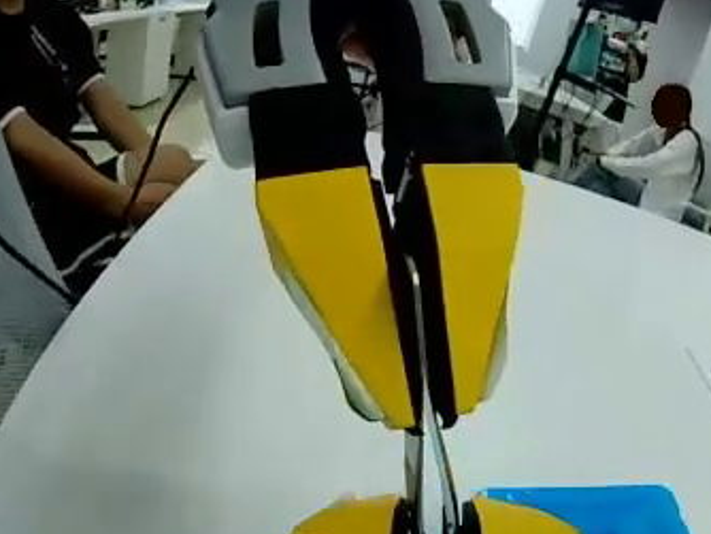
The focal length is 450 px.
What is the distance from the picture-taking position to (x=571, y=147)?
207.7cm

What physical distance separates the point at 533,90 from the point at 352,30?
2202 mm

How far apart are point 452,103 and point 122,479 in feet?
0.767

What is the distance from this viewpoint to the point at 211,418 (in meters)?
0.246

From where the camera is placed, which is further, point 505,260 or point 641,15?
point 641,15

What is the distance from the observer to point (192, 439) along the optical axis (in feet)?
0.757

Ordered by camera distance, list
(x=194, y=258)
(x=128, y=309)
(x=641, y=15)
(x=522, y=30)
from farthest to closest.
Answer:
1. (x=522, y=30)
2. (x=641, y=15)
3. (x=194, y=258)
4. (x=128, y=309)

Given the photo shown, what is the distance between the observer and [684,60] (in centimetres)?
330.3

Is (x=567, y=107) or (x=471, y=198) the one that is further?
(x=567, y=107)

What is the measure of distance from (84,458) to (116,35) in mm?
3441

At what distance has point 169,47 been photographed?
3014 millimetres

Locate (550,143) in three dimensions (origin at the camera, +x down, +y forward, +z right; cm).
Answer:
(-67.0, 215.2, 99.9)

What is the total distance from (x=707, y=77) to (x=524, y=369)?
4445 millimetres

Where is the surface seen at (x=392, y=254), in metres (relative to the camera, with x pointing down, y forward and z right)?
(-0.002, 0.083, 0.007)

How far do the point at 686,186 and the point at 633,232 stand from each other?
1597mm

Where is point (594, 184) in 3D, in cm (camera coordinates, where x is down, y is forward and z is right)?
(-42.8, 195.4, 115.1)

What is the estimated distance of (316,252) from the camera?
3.05 inches

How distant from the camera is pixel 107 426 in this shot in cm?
22.3

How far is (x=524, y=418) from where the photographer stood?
0.282m

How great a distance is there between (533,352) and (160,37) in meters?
3.480

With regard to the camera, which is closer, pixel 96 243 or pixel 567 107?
pixel 96 243

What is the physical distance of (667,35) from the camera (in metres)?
3.252

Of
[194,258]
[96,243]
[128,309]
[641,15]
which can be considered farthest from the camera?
[641,15]
